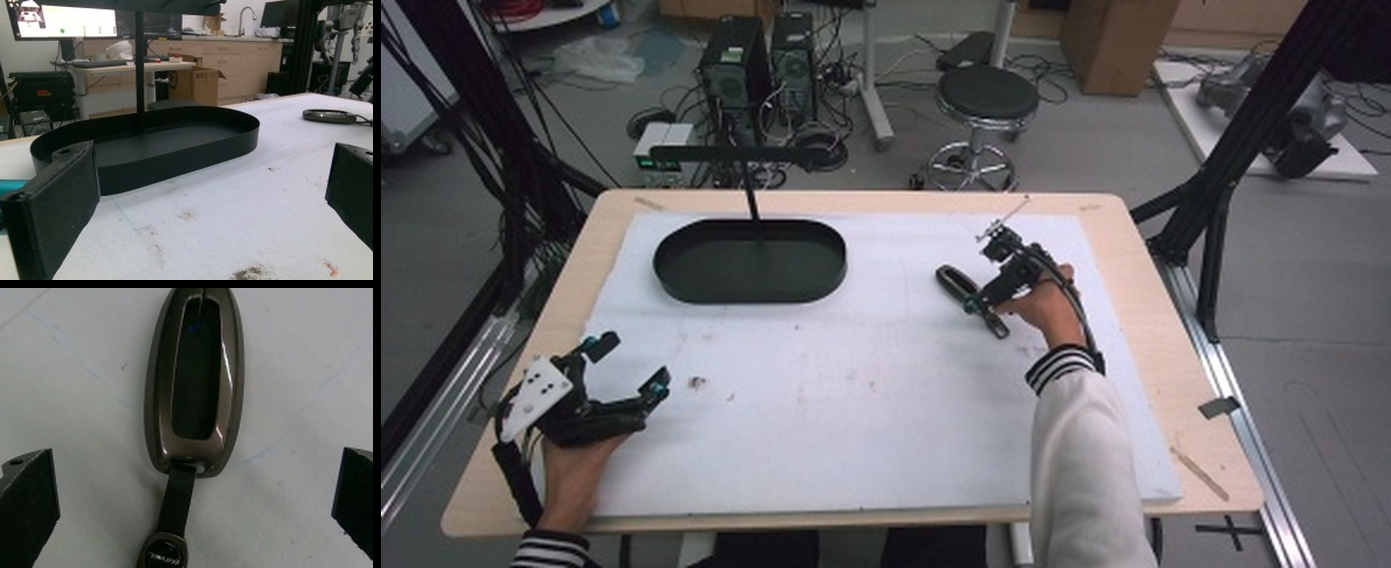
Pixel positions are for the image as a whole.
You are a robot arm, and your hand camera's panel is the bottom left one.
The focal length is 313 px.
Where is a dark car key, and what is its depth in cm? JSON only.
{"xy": [195, 379], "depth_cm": 12.6}
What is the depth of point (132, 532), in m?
0.133
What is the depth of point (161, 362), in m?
0.127
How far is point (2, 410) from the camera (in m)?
0.140
